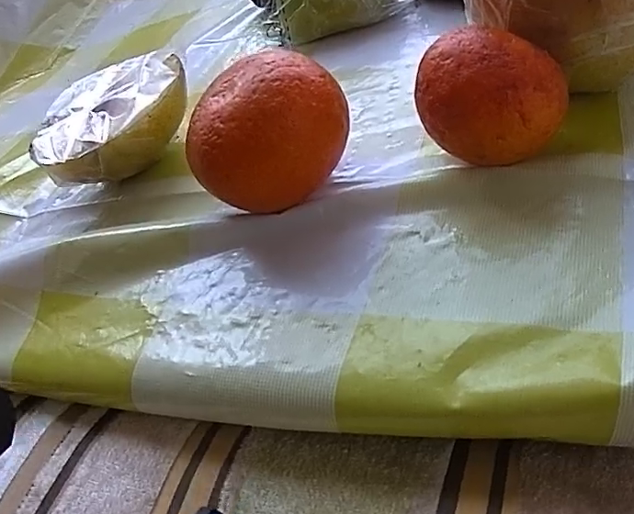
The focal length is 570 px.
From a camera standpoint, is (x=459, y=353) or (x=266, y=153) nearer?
(x=459, y=353)

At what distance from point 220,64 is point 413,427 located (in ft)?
0.65

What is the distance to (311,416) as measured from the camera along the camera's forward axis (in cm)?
11.8

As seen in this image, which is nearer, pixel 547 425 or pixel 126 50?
pixel 547 425

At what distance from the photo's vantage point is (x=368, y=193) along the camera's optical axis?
0.492 feet

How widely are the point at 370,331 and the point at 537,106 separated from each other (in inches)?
2.57

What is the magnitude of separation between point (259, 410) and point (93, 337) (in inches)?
2.45

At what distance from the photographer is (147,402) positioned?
138 millimetres

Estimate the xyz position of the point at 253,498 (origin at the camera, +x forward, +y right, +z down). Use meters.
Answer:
(0.114, -0.016, 0.051)

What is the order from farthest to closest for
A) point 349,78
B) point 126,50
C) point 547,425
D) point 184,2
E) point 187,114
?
1. point 184,2
2. point 126,50
3. point 187,114
4. point 349,78
5. point 547,425

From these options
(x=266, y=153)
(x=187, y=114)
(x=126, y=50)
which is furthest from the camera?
(x=126, y=50)

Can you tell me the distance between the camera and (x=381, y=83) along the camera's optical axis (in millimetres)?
193

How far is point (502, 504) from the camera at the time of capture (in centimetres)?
9.6

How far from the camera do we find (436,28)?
212 mm

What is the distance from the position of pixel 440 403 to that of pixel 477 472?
0.053 feet

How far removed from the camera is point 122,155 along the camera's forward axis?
182 millimetres

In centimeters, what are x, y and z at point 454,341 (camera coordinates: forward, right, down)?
(11.3, 2.8, 1.7)

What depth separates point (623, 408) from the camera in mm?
92

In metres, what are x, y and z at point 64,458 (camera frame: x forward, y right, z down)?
(0.143, -0.075, 0.052)

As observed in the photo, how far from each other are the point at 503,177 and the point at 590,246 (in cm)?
3.2

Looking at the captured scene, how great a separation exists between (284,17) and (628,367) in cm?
19.7

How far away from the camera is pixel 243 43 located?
0.851ft

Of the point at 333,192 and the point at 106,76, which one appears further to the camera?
the point at 106,76
